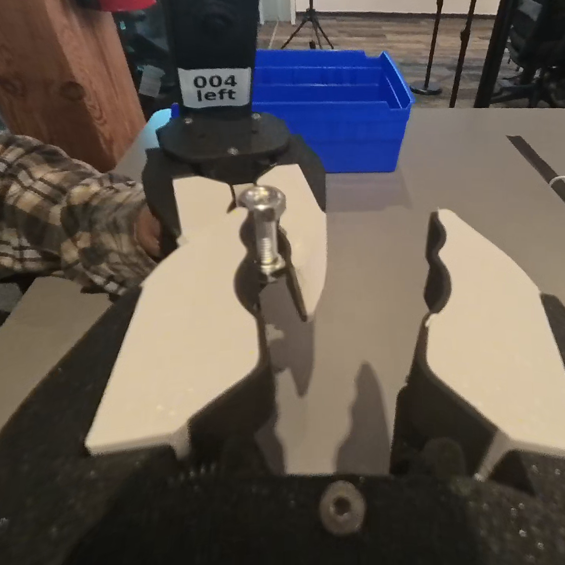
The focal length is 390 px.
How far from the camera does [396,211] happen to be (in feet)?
1.46

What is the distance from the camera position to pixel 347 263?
1.282 ft

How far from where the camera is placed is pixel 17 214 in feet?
1.23

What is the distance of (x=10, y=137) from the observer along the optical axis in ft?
1.30

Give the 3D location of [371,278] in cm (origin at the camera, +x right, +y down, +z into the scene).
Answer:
(9.2, -0.7, 37.4)

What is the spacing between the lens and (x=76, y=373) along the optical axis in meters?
0.08

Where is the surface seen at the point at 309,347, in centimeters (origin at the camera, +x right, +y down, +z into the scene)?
(2.7, 5.0, 33.0)

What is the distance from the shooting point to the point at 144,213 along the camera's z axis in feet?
0.95

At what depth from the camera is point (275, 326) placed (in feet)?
1.14

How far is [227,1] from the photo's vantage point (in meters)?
0.18

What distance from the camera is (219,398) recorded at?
2.81 inches

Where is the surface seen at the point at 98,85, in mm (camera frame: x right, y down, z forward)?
(-316, -360, 720)

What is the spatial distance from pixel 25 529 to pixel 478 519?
0.189ft

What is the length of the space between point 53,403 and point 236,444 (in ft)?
0.11
